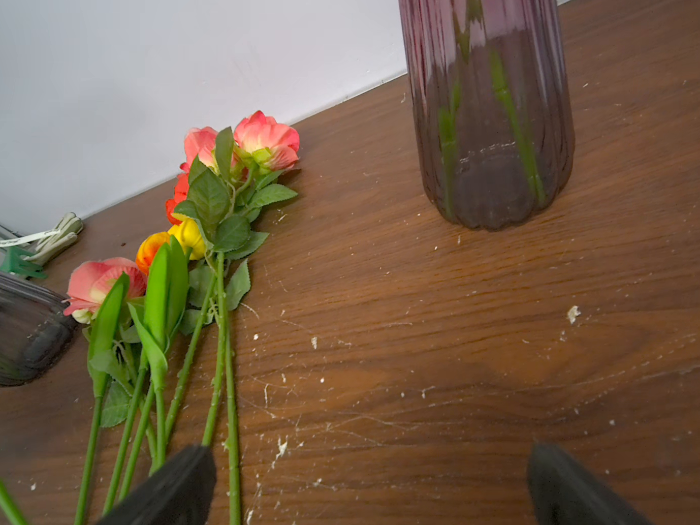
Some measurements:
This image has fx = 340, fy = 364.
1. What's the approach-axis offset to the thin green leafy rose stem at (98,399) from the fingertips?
Approx. 6.3 in.
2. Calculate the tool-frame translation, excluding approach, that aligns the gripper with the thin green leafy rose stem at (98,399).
It's 9.0 in to the left and 5.8 in down.
